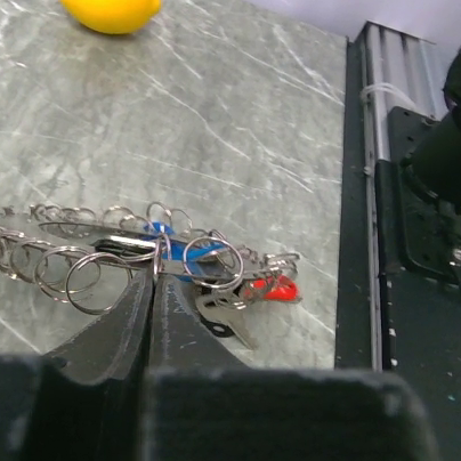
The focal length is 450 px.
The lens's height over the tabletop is 22.6 centimetres.
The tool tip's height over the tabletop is 9.9 centimetres.
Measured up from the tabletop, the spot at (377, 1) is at 2.9 centimetres.
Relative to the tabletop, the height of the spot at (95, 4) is 3.4 centimetres.
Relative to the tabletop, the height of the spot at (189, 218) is 0.0 centimetres.
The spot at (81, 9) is 2.6 centimetres above the tabletop.
